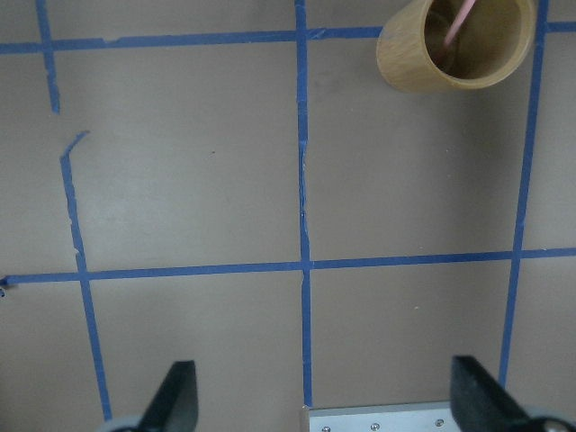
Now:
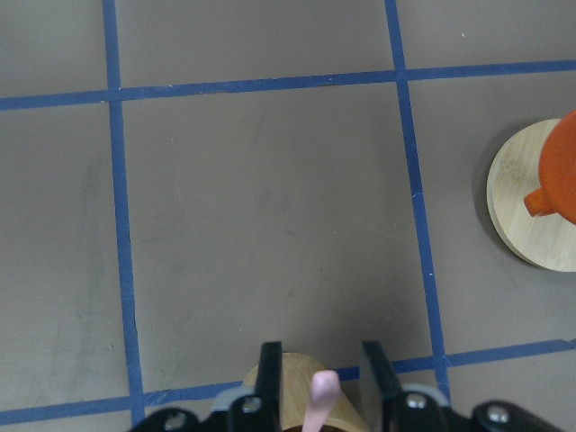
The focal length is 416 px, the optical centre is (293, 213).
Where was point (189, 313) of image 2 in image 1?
out of view
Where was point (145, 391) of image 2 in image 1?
[308, 27]
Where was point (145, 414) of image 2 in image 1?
[307, 46]
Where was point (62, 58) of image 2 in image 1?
out of view
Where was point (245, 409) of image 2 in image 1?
on the gripper
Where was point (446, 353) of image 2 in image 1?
[547, 21]
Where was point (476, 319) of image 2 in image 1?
out of view
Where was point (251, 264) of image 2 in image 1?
out of view
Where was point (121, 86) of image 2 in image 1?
out of view
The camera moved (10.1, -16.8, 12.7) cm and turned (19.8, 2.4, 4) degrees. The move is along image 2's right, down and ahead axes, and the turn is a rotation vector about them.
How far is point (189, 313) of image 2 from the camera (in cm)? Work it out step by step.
In image 1: out of view, so can't triangulate
Estimated depth: about 32.2 cm
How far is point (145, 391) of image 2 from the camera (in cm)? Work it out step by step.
In image 1: (308, 27)
Lens distortion: small
With the camera's turn undone = (308, 27) rotated by (-19.8, -2.4, -4) degrees = (283, 182)
Disparity in y = 182 - 391 = -209 px
Pixels from centre = 182 - 213 = -31 px
Depth = (focal length * move down - pixels from centre * move ahead) / disparity = (416 * (-16.8) - (-31) * 12.7) / (-209) = (-6988.8 - (-393.7)) / (-209) = -6595.1 / (-209) = 31.6 cm
